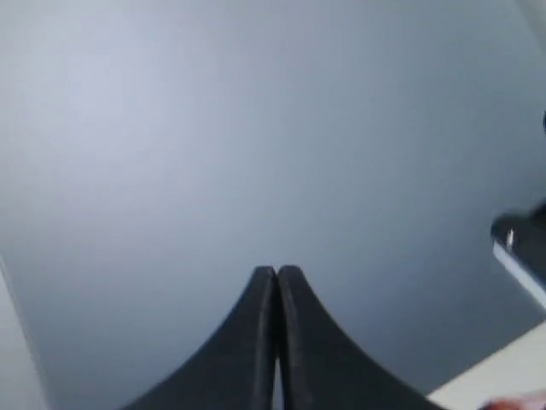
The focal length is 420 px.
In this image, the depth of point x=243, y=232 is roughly 0.88 metres.
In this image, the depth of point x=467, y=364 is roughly 0.90 metres.
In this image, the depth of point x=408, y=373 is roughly 0.89 metres.
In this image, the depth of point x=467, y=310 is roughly 0.91 metres.
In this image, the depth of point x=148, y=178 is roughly 0.87 metres.
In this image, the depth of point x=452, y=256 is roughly 0.91 metres.
